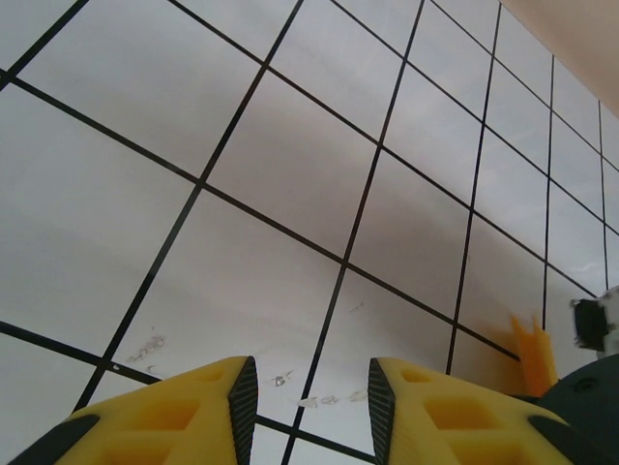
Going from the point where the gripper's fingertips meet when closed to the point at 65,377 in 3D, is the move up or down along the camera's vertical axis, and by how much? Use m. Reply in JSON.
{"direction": "down", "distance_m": 0.025}

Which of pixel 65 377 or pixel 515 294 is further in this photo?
pixel 515 294

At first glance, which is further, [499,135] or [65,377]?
[499,135]

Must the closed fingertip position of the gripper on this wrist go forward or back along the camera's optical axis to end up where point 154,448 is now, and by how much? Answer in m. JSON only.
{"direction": "back", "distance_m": 0.035}

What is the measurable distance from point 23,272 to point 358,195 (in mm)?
191

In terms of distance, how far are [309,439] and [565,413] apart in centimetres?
12.6

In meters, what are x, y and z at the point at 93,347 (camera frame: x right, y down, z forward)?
(-0.094, 0.049, 0.166)

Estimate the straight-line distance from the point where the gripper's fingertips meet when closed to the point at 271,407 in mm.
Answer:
117

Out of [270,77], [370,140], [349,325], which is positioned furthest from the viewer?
[370,140]

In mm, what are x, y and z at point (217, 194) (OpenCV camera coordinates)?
(-50, -23, 213)

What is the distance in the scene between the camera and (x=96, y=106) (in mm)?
194

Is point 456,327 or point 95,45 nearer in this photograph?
point 95,45

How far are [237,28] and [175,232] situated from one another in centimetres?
14.7

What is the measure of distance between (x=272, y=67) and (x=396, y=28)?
0.15 meters

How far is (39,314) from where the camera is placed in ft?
0.53

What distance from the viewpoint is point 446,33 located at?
0.37 meters

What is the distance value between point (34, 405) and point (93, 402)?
0.068 ft

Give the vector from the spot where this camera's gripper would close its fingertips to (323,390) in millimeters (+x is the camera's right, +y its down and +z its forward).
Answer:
(7, 52, 118)

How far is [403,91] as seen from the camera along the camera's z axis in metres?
0.32

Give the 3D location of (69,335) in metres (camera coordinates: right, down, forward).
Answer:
(-0.103, 0.043, 0.163)

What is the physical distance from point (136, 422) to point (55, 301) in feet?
0.42

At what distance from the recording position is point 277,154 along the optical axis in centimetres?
23.9

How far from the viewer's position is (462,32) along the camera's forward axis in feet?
1.27

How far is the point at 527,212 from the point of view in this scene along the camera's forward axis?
0.36 metres

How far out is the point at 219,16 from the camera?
24.7cm

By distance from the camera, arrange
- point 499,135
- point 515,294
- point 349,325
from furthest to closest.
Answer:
point 499,135 → point 515,294 → point 349,325

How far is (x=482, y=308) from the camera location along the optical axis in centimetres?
29.2
